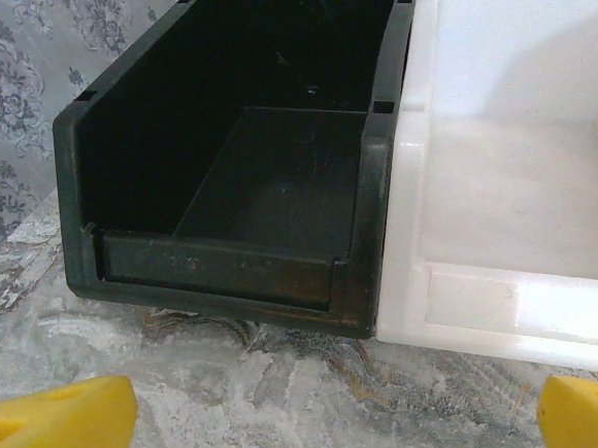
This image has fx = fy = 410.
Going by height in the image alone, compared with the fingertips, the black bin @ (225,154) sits higher.
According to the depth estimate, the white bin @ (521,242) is 19 cm from the camera.
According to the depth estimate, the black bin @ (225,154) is 25 cm from the camera.
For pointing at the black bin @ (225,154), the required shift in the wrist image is up.
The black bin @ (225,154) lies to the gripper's left.
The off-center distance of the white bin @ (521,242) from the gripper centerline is 9 cm right.
